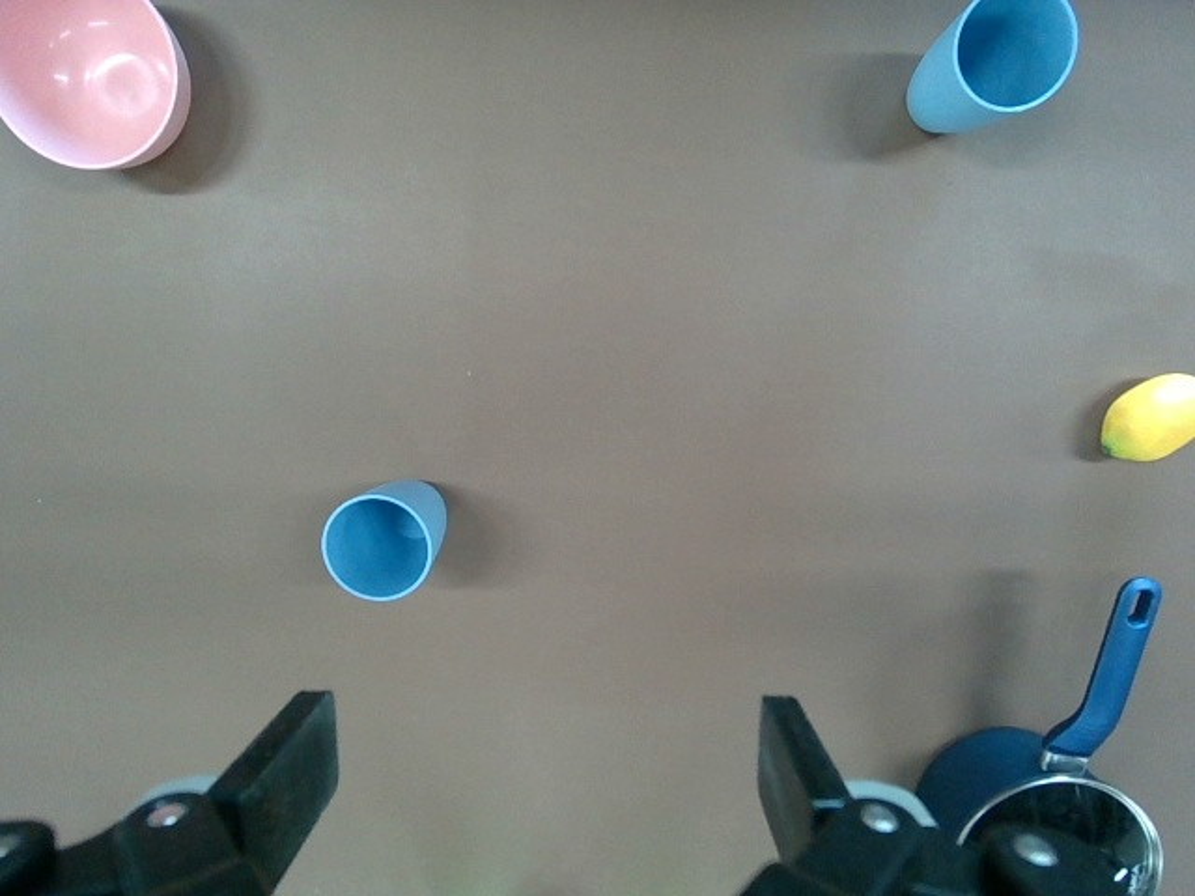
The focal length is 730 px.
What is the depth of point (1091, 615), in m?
0.633
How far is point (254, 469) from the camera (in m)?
0.609
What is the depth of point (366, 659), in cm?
64.1
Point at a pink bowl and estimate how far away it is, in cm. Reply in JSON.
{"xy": [94, 70], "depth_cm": 54.0}
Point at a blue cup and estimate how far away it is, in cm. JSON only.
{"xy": [383, 536], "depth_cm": 58.4}
